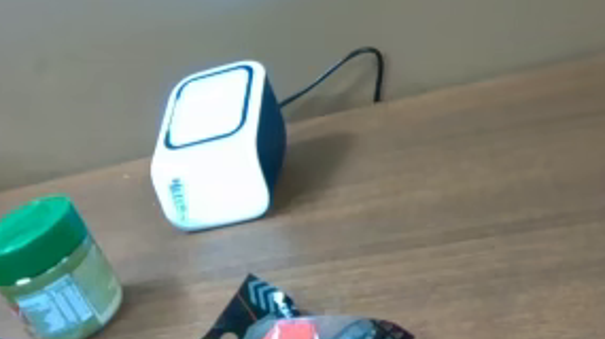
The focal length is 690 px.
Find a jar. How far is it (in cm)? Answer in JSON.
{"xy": [54, 272], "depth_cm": 43.1}
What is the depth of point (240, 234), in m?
0.52
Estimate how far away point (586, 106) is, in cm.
51.9
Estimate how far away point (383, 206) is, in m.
0.49
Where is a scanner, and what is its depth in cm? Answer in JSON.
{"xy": [217, 147], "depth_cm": 51.5}
